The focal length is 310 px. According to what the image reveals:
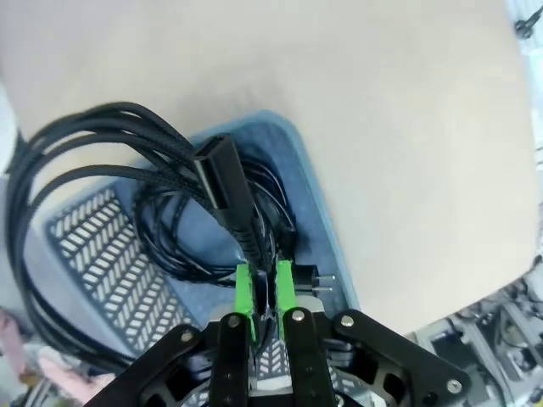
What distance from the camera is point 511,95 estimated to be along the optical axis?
0.874 feet

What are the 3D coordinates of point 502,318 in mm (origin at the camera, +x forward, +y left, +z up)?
(1288, -1270, -612)

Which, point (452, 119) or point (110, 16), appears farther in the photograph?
point (452, 119)

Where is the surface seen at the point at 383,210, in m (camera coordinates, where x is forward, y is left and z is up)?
(0.329, -0.123, -0.003)

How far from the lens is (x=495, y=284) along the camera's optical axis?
1.246 ft

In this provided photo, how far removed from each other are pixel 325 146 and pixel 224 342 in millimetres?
241

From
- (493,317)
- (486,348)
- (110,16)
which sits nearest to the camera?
(110,16)

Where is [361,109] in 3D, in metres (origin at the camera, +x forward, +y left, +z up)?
(0.284, -0.086, 0.097)

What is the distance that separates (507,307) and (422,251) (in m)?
1.477

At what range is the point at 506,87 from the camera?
0.863ft

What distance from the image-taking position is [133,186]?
0.315 m

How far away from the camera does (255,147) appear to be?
29.8 cm

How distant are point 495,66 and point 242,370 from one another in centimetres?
37.3

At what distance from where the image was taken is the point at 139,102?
0.281 m

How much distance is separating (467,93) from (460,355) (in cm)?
147.1

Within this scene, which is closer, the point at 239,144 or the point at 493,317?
the point at 239,144

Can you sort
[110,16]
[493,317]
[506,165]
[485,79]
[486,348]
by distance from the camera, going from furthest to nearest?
1. [493,317]
2. [486,348]
3. [506,165]
4. [485,79]
5. [110,16]

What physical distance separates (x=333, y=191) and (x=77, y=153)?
293 millimetres

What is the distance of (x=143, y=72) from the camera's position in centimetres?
26.8

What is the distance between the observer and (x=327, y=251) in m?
0.346

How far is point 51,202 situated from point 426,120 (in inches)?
17.99

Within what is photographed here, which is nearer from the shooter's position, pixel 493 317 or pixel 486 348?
pixel 486 348

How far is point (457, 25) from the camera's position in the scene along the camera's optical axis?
240mm
